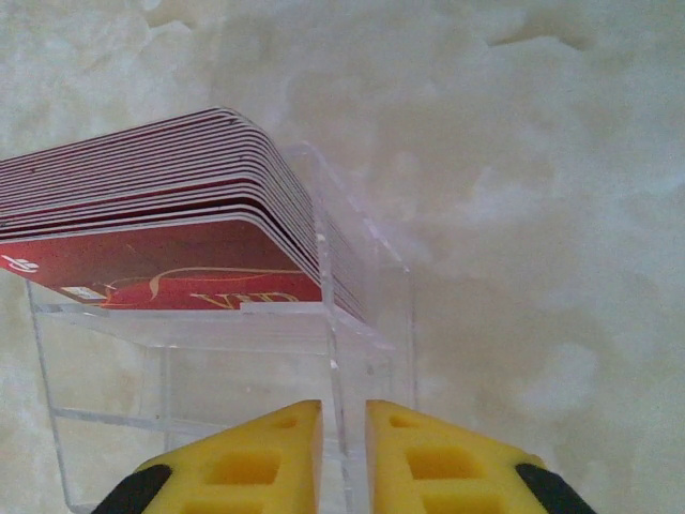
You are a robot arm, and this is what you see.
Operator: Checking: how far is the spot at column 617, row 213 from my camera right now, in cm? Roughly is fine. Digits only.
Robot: 12
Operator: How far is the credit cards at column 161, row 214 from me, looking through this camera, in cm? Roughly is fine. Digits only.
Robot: 8
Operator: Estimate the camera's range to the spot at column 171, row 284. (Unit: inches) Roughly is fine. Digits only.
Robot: 4
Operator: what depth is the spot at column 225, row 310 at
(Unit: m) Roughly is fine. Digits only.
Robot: 0.11
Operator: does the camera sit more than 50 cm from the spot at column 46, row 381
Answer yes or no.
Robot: no
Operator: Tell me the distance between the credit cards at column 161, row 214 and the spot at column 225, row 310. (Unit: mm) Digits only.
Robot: 38
